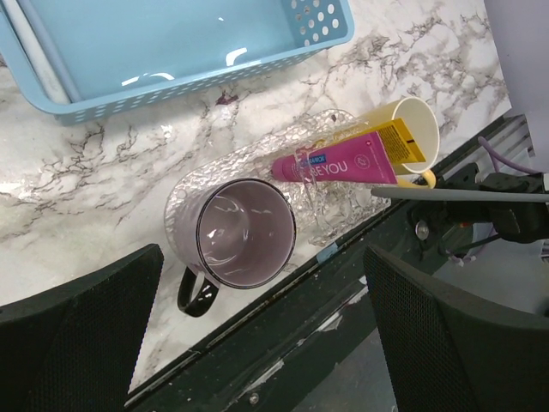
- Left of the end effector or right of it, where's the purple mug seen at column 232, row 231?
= left
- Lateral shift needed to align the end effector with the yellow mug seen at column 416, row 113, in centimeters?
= right: 16.3
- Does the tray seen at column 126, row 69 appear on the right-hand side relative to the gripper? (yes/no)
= no
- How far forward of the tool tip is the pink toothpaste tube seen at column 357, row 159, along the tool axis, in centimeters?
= 12.8
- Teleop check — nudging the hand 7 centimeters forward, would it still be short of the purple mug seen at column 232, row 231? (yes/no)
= yes
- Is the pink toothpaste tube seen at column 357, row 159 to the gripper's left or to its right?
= right
